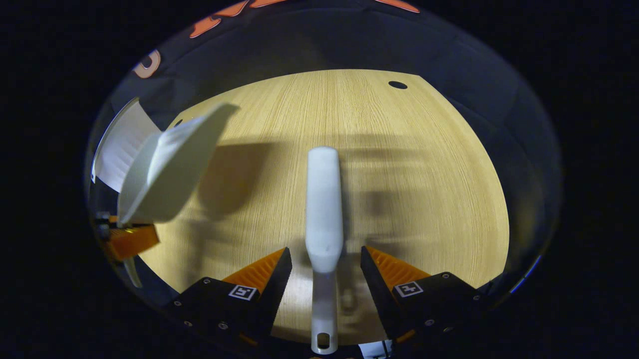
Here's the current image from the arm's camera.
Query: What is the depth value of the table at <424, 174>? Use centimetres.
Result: 19
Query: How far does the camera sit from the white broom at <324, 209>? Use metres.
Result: 0.15
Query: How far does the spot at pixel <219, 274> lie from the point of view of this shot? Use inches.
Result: 6
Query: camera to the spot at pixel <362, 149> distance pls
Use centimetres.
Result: 22
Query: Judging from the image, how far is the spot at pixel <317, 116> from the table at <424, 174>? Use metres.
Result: 0.21
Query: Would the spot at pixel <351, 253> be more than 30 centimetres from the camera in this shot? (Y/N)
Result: N
